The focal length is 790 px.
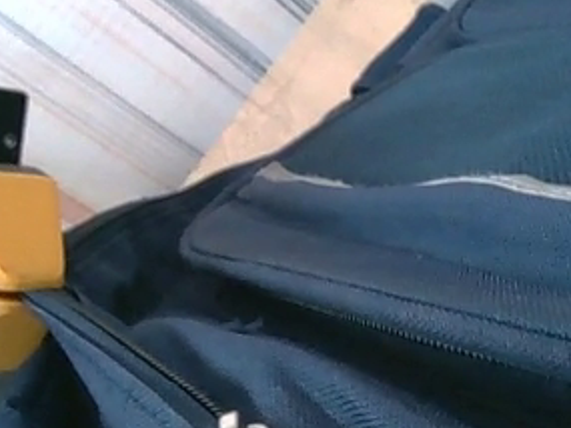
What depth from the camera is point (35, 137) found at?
76.2 cm

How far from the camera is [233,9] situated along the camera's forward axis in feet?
2.528

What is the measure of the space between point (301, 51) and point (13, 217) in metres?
0.550

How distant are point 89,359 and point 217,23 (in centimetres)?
66.1

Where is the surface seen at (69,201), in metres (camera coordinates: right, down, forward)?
(-0.216, -0.013, 0.797)

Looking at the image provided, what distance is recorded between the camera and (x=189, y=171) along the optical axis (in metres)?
0.821

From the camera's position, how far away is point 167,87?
780 millimetres

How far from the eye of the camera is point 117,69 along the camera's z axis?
0.759 metres

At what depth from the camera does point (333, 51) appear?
64.9cm

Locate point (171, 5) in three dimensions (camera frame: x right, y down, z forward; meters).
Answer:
(-0.108, -0.199, 0.752)

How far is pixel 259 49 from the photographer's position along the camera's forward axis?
2.604 feet

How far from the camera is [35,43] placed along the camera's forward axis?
0.728m

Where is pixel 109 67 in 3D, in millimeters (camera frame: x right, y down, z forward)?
(-167, -141, 757)

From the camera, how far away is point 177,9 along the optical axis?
755 millimetres
